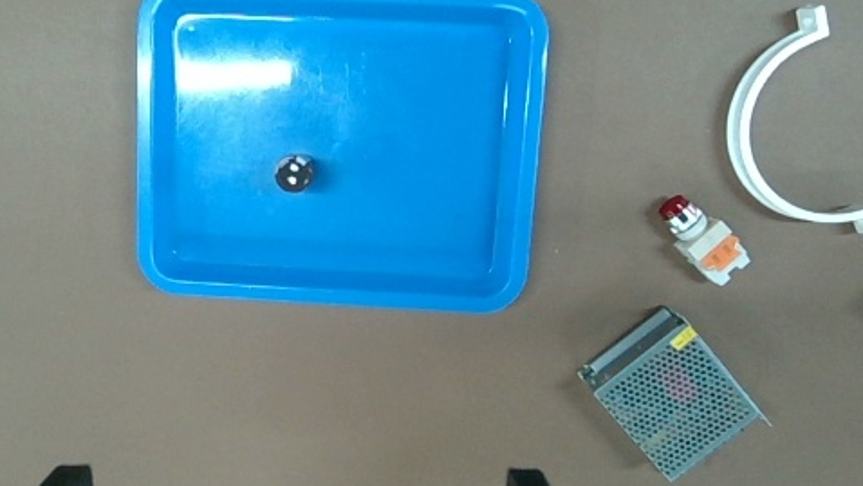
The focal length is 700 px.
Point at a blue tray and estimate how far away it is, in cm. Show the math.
Pixel: (403, 89)
Opposite edges: (138, 131), (536, 154)
Apparent size = sqrt((536 - 138)^2 + (154 - 131)^2) = 399 px
Actual size ≈ 33.4 cm
Depth = focal length * actual size / apparent size = 700 * 33.4 / 399 = 58.6 cm
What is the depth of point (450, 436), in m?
0.65
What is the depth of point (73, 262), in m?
0.64
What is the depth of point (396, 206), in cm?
61.5
